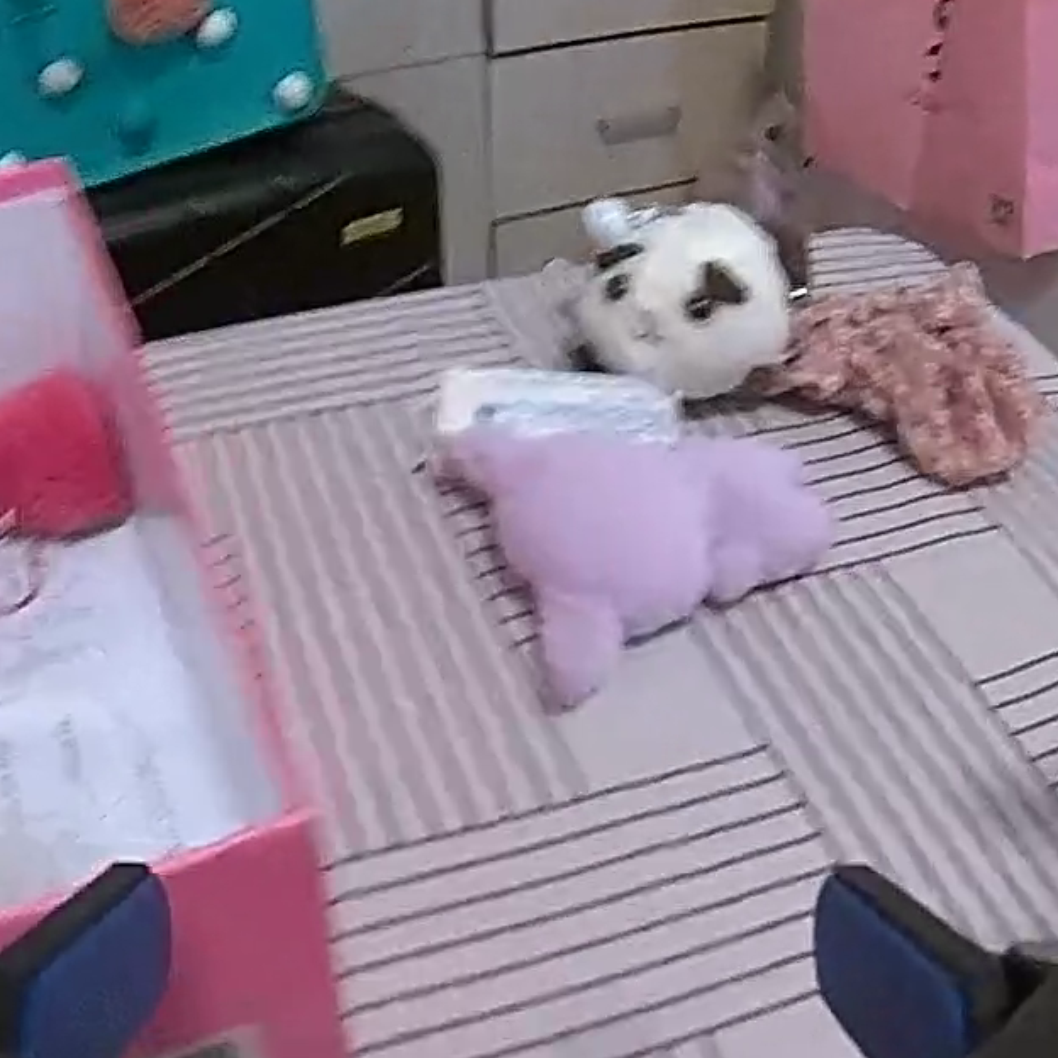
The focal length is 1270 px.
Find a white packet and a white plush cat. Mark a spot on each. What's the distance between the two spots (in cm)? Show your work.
White packet: pixel (558, 411), depth ≈ 42.8 cm
White plush cat: pixel (685, 309), depth ≈ 42.2 cm
Gap in the image plane ≈ 5.6 cm
Depth gap = 42.8 − 42.2 = 0.6 cm
Total distance = √(gap in the image plane² + depth gap²) = √(5.6² + 0.6²) = 5.6 cm
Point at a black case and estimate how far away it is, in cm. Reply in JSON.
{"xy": [287, 216], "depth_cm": 93.8}
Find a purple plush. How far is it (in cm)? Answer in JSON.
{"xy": [643, 546], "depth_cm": 36.3}
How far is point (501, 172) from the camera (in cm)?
126.3
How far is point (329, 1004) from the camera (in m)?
0.229
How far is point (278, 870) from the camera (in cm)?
19.5
